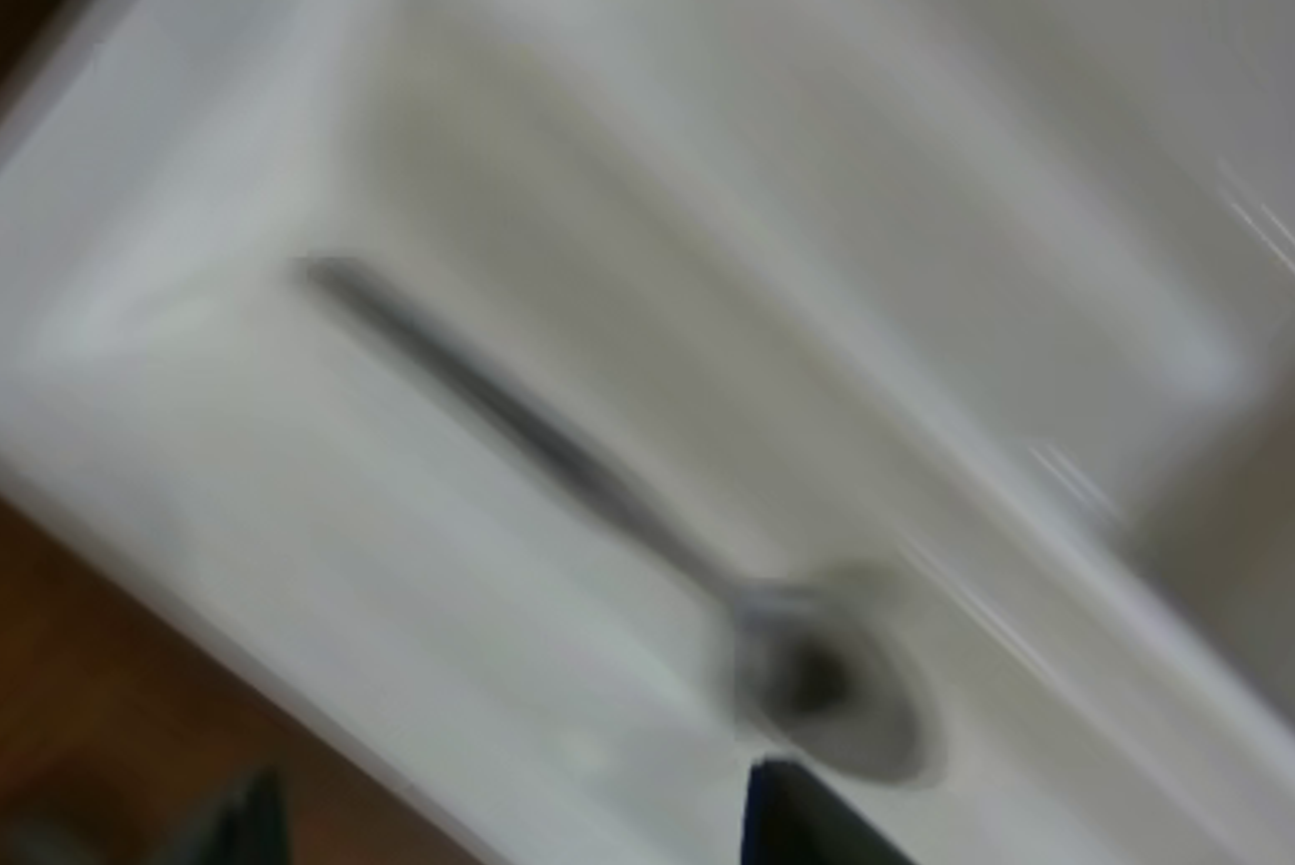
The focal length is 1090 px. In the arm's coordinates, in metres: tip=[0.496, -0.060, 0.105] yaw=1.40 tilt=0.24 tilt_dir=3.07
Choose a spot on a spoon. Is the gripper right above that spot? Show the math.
Spoon: at (812, 669)
Going straight down, the gripper lands at: (535, 488)
Gap right in the image ≈ 0.055 m
Gap up in the image ≈ -0.037 m
Image right, in the arm's axes = (cos(yaw), sin(yaw)) = (cos(1.40), sin(1.40)) = (0.170, 0.985)
Image up, in the arm's axes = (-sin(yaw), cos(yaw)) = (-0.985, 0.170)
Move = gap right × image right + gap up × image up = 0.055 × (0.170, 0.985) + (-0.037) × (-0.985, 0.170) = (0.046, 0.048) m
Goal = tip + move = (0.496, -0.060) + (0.046, 0.048) = (0.542, -0.012) m
Distance to move = √(0.046² + 0.048²) = 0.066 m
Lined up (within 0.02 m)? 0.066 ≥ 0.02, so no
